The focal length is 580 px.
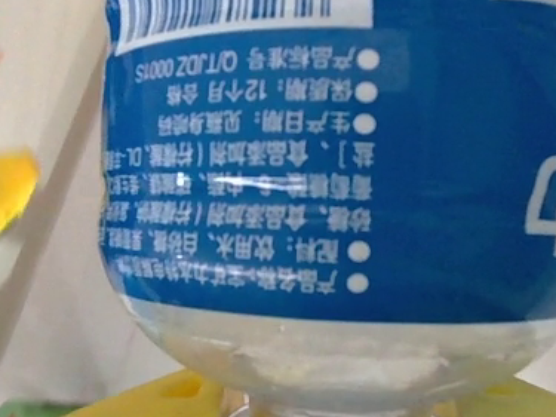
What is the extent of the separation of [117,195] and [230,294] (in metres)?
0.02

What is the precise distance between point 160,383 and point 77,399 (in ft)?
2.09

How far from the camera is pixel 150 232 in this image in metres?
0.07

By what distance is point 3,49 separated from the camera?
77.8 cm

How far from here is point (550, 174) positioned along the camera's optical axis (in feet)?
0.21

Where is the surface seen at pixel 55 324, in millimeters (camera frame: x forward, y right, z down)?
(720, -262, 136)

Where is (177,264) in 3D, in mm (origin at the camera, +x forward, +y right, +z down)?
(66, -11, 6)

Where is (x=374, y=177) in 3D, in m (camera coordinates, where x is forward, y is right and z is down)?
(0.057, 0.010, -0.003)

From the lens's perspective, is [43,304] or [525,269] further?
[43,304]

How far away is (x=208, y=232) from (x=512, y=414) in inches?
1.74

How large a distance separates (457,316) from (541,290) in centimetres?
1.2

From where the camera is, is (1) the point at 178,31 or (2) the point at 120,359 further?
(2) the point at 120,359

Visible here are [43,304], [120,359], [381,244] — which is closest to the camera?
[381,244]

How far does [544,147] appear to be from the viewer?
62 mm

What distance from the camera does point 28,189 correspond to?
12.87 inches

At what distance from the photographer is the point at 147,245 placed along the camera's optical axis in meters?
0.07

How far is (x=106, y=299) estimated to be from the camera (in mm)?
688

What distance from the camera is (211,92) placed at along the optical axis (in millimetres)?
63

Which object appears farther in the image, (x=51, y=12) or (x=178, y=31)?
(x=51, y=12)

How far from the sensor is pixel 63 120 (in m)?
0.86

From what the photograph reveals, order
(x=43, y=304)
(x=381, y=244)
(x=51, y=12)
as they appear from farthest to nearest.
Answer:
1. (x=51, y=12)
2. (x=43, y=304)
3. (x=381, y=244)
